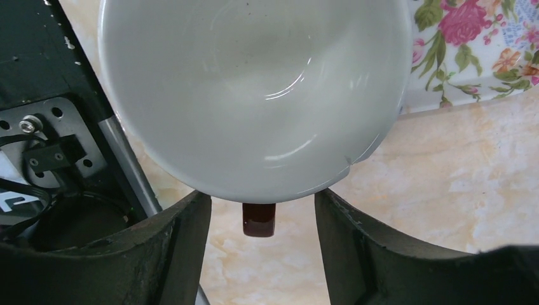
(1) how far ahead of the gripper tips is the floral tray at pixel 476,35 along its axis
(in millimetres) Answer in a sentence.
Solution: Along the tool axis, the floral tray at pixel 476,35 sits beyond the tool tip by 82 mm.
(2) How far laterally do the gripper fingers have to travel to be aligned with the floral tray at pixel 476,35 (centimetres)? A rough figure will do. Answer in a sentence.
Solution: The left/right displacement of the floral tray at pixel 476,35 relative to the tool tip is 13 cm to the right.
